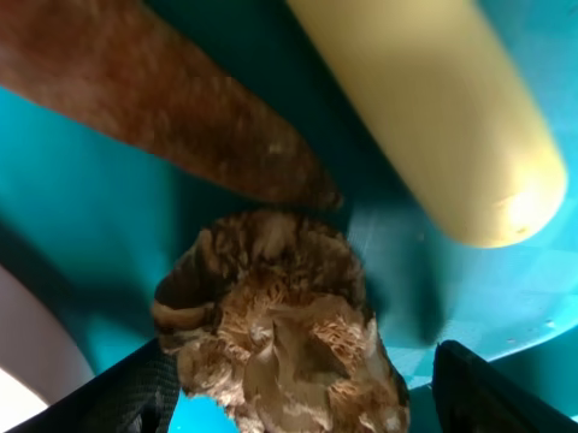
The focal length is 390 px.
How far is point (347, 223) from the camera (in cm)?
7.5
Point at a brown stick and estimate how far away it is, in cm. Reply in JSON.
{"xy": [89, 55], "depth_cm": 4.1}
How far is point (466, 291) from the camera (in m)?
0.088
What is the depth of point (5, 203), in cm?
7.2
